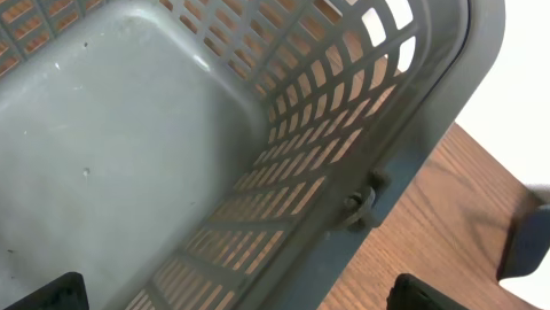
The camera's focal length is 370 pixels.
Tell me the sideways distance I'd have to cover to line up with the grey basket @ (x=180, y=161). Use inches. In the left-right direction, the grey basket @ (x=180, y=161) is displaced from the claw by 2.3 in left.
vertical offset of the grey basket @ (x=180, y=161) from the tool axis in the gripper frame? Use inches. For the arm to point straight at the grey basket @ (x=180, y=161), its up/down shift in the tool frame is 3.8 in down.
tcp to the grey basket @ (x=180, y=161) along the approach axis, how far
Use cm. Along the gripper's pointing direction, the grey basket @ (x=180, y=161) lies ahead of the fingertips by 27.8 cm.
